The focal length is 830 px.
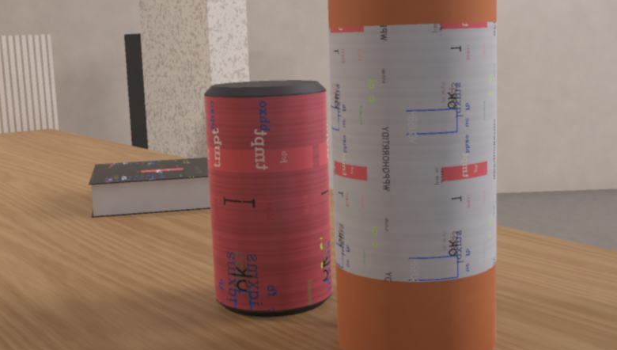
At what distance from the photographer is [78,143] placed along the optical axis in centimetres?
123.4

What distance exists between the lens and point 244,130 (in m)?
0.425

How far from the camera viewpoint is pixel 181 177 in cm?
72.1

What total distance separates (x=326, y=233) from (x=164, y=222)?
26.4 centimetres

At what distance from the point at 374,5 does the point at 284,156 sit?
0.108 m

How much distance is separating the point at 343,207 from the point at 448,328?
0.071 metres

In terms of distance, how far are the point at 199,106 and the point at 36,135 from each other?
505 mm

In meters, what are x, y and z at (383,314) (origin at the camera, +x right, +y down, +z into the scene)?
(0.033, 0.062, 0.370)

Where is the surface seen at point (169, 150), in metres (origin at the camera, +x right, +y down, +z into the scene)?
(-0.328, -0.059, 1.975)

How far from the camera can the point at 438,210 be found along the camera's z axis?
1.171 ft

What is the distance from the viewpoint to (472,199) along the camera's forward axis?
1.191ft

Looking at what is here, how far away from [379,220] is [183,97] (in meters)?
1.565

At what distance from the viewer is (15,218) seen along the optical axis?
72.1 cm

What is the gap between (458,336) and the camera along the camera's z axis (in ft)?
1.211

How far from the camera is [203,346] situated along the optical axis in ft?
1.330

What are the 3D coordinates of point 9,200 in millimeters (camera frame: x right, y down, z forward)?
(-287, 25, 802)

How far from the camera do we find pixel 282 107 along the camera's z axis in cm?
42.3

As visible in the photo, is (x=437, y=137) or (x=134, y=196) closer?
(x=437, y=137)

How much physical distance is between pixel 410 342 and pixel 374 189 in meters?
0.070
